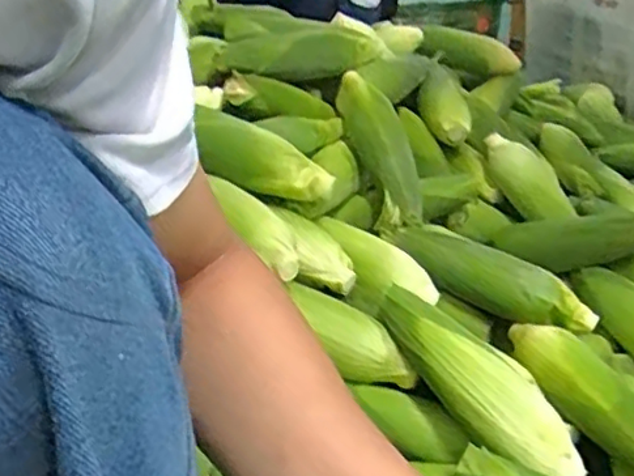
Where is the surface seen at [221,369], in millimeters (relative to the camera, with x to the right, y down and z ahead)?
(-43, 59, 330)

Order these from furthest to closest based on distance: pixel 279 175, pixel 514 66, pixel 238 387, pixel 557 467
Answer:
pixel 514 66 > pixel 279 175 > pixel 557 467 > pixel 238 387

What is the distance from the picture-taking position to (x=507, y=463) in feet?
1.893

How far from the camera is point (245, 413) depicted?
1.062 ft

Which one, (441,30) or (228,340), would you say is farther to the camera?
(441,30)

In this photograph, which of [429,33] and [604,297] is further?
[429,33]

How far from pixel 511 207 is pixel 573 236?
0.122m

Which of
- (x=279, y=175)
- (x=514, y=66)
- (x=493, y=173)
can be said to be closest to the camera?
(x=279, y=175)

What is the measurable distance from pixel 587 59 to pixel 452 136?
838mm

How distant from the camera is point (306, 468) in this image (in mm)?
312

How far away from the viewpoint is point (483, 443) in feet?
1.987

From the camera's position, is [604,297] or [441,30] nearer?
[604,297]

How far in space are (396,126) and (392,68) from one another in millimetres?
208

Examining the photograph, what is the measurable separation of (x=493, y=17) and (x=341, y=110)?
6.364ft

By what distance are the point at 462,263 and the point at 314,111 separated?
28.3 centimetres

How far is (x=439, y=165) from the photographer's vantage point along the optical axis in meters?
1.018

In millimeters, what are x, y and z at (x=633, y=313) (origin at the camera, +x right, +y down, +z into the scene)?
(345, 82, 776)

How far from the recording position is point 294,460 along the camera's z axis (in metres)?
0.314

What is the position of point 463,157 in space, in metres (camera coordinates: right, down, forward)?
(0.211, -0.116, 1.039)

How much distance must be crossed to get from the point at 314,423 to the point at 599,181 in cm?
89.5

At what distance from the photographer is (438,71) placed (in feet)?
3.865

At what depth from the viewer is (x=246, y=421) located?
32.3cm

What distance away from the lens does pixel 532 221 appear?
96.4 cm
